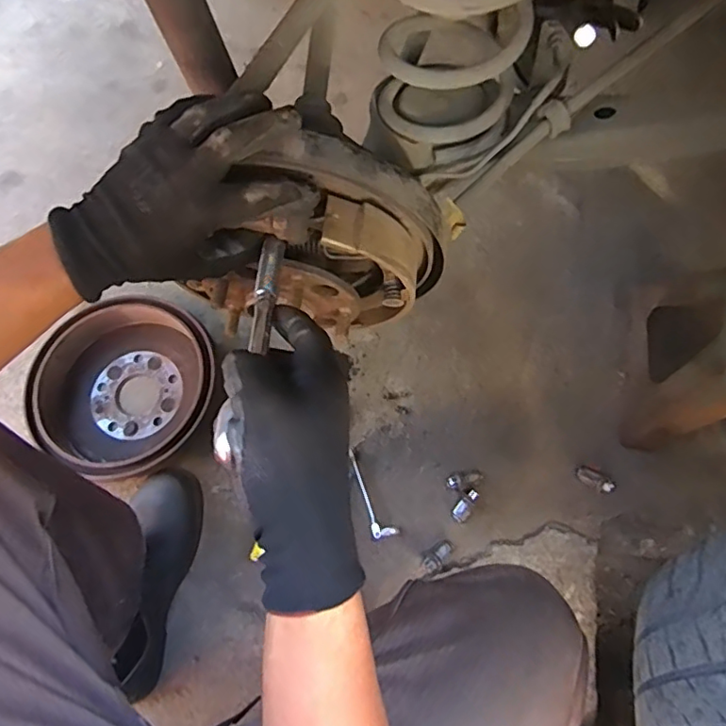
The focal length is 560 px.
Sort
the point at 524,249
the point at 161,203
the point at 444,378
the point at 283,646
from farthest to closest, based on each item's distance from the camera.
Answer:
the point at 524,249
the point at 444,378
the point at 161,203
the point at 283,646

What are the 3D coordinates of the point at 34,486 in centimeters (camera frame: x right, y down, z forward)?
(-25.1, 9.4, 43.1)

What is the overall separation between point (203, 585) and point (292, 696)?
0.519 meters

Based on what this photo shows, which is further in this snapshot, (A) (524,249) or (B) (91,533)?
(A) (524,249)

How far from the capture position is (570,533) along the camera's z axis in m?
0.760

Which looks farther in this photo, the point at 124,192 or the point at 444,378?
the point at 444,378

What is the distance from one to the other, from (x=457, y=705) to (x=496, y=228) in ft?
2.418

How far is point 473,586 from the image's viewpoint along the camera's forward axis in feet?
1.704

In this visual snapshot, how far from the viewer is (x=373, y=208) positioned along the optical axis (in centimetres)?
43.6

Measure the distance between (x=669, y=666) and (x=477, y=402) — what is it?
1.622 feet

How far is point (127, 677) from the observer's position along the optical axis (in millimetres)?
641

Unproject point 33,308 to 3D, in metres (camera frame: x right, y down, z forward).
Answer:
(-0.215, -0.035, 0.368)

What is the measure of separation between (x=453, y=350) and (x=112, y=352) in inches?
20.76

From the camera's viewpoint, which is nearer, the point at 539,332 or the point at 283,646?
the point at 283,646

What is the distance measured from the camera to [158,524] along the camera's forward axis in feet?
2.397

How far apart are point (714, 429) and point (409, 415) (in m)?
0.420

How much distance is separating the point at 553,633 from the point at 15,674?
1.373 ft

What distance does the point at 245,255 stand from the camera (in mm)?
421

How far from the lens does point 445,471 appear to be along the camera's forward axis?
2.635 feet

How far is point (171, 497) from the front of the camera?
751mm

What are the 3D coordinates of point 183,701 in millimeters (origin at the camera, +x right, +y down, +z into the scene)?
(-224, 421, 703)

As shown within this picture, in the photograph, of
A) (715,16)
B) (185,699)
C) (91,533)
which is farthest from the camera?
(185,699)

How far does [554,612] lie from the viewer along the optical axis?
50.4cm
